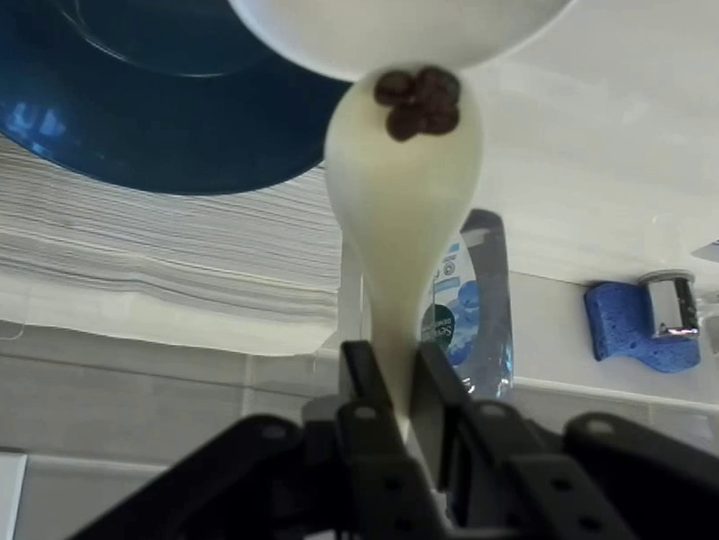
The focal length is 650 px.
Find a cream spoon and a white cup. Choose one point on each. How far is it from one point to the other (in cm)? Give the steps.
Cream spoon: at (402, 197), depth ≈ 15.9 cm
White cup: at (399, 36), depth ≈ 18.7 cm
Gap in the image plane ≈ 5.1 cm
Depth gap = 18.7 - 15.9 = 2.8 cm
Total distance = √(gap in the image plane² + depth gap²) = √(5.1² + 2.8²) = 5.8 cm
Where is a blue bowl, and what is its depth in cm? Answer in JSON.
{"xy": [132, 143], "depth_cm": 34.6}
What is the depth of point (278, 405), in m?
0.50
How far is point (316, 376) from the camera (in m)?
0.52
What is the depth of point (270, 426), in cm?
11.8
